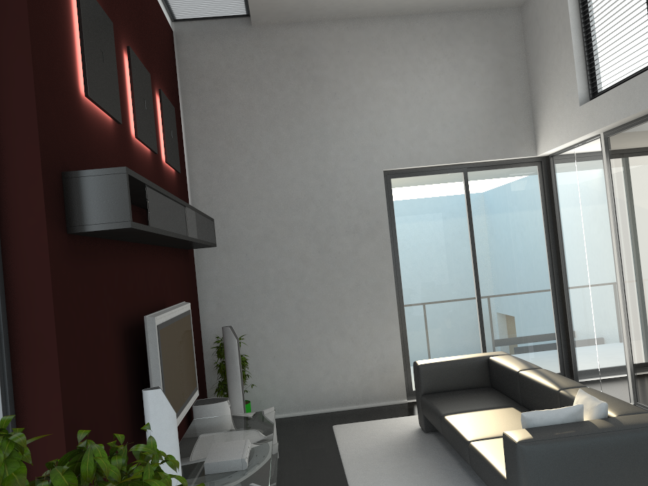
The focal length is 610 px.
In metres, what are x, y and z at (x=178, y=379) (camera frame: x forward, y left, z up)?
(4.34, 1.03, -0.96)

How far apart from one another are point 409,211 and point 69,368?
16.4ft

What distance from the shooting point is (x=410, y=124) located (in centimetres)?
716

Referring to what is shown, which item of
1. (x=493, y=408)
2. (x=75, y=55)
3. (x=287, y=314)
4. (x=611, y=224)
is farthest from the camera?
(x=287, y=314)

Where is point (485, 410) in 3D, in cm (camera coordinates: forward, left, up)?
(494, -131, -135)

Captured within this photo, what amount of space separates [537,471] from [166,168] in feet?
13.5

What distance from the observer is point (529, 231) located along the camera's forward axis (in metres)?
7.33

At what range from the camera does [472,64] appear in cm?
722

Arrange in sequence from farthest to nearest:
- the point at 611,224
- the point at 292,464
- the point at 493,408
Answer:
1. the point at 611,224
2. the point at 292,464
3. the point at 493,408

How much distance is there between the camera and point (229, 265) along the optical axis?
698 cm

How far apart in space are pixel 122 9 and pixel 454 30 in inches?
161

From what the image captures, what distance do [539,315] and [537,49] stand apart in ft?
10.2

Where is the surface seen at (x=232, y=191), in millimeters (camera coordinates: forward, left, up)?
(7012, 1041, 584)

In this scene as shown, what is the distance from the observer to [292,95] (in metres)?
7.09

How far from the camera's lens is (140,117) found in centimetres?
462

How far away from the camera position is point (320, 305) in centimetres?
703

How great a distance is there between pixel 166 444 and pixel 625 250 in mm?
4663

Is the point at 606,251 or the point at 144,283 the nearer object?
the point at 144,283

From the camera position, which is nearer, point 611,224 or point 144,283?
point 144,283

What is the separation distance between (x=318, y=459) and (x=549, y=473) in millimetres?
2549

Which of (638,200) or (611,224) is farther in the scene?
(611,224)

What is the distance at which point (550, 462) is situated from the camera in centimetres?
325

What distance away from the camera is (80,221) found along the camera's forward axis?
2.98m
